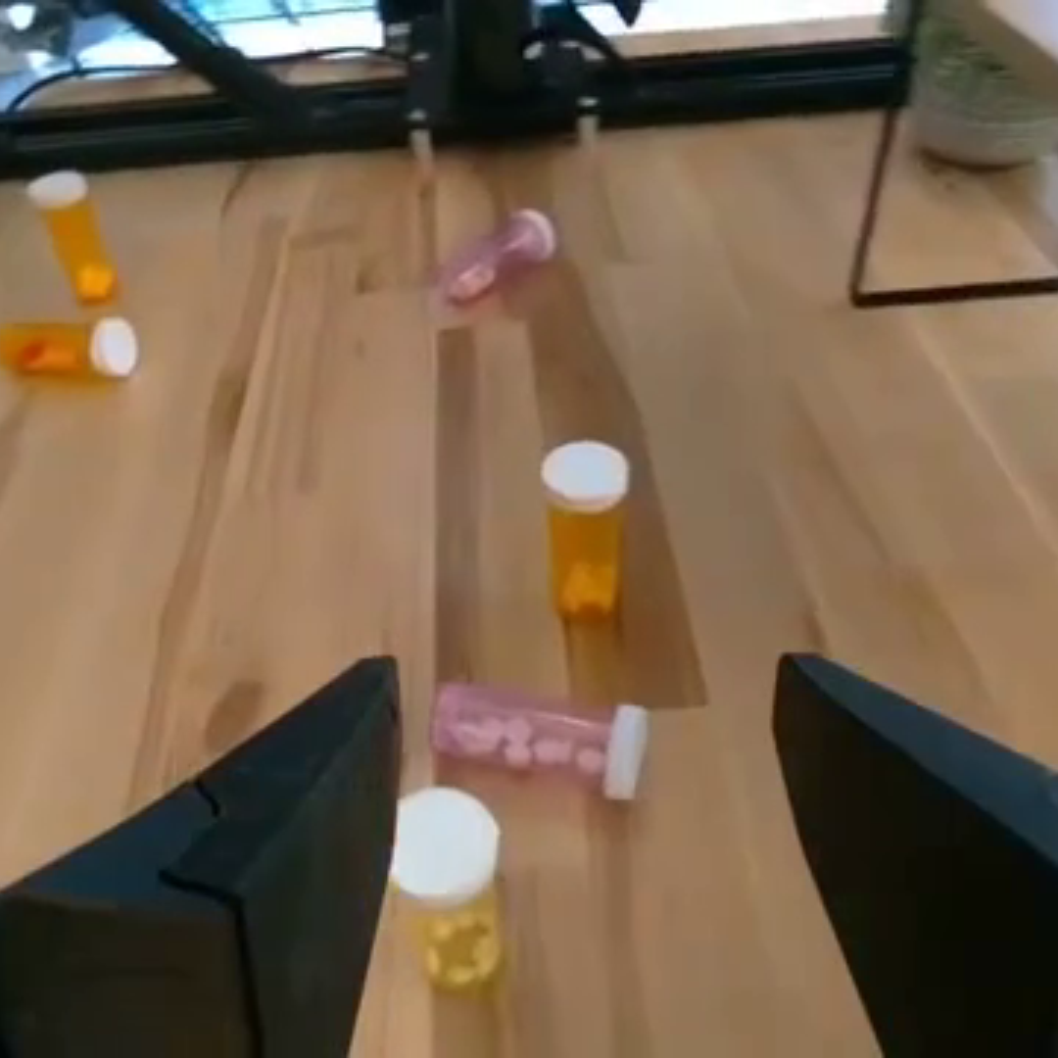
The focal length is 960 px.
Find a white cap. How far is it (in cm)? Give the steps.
Location: (445, 856)
Edge pixels: (445, 789), (445, 906)
Size in pixels = 906 - 789 = 117 px
Actual size ≈ 2.6 cm
Depth = focal length × actual size / size in pixels = 960 × 2.6 / 117 = 21.3 cm
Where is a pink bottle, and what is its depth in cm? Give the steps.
Location: (509, 730)
Edge pixels: (434, 727), (644, 754)
Size in pixels = √((644 - 434)² + (754 - 727)²) = 212 px
Actual size ≈ 6.4 cm
Depth = focal length × actual size / size in pixels = 960 × 6.4 / 212 = 29.0 cm
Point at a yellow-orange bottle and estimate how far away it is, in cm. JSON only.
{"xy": [60, 192], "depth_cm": 46.5}
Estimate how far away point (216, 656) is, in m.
0.325
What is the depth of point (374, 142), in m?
0.615
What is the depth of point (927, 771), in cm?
7.5
